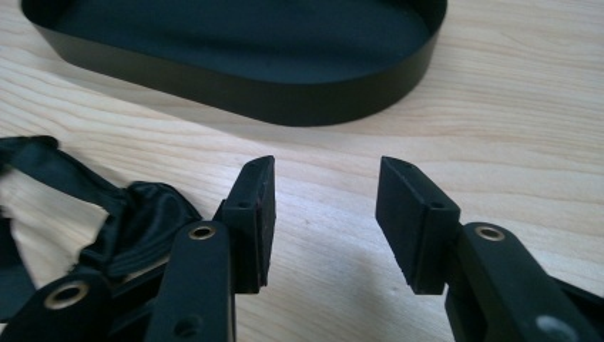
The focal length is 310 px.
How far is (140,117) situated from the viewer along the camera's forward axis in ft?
0.59

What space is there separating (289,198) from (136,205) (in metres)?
0.07

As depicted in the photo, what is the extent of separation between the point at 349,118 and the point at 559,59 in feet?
0.44

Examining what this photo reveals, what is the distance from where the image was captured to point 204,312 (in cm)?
4.8

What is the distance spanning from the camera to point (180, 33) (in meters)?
0.22

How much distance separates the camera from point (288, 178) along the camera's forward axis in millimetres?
150

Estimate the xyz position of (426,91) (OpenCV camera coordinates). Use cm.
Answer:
(7.1, -4.5, 17.5)

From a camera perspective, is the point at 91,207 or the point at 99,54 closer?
the point at 91,207

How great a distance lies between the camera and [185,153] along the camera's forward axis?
164 mm

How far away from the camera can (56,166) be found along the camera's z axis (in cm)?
14.2

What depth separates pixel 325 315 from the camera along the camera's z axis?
11.5 centimetres

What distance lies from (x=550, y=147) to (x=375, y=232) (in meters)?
0.10

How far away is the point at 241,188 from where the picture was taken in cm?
8.3

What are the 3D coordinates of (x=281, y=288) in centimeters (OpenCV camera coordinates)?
(-0.8, 4.6, 12.2)

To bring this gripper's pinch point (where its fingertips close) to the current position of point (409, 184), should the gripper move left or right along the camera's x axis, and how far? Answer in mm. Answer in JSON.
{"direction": "right", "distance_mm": 19}

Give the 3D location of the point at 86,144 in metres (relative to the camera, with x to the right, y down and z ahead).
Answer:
(-0.121, -0.015, 0.173)

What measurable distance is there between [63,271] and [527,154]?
0.713ft

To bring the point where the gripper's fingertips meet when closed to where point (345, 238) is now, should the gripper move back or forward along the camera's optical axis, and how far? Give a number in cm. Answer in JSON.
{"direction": "forward", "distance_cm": 1.9}

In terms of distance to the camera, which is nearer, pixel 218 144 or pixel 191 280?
pixel 191 280

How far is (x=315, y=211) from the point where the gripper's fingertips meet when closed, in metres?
0.03

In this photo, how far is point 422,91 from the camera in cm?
17.5

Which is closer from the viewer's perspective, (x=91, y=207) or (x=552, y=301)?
(x=552, y=301)

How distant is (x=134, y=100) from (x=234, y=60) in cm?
6.6

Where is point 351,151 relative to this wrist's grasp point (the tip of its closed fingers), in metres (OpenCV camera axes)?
(0.016, -0.016, 0.043)

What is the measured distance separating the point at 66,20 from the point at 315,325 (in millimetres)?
295

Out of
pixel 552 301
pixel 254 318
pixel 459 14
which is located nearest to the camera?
pixel 552 301

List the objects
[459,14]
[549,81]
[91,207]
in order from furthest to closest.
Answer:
[459,14] → [549,81] → [91,207]
